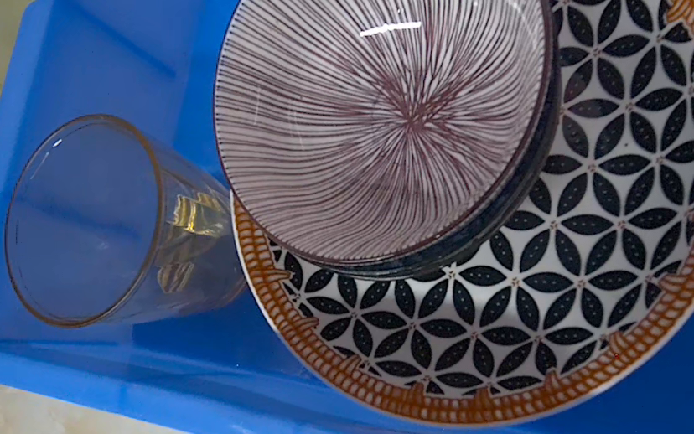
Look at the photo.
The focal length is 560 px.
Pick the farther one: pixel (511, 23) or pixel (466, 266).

pixel (466, 266)

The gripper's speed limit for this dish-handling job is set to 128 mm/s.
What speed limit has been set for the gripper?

128 mm/s

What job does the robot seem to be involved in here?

Handling dishes in a bin

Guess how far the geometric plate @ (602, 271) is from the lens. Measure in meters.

0.206

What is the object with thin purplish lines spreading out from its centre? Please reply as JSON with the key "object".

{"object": "bowl"}

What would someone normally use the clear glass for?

Drinking beverages

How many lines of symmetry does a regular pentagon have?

Five

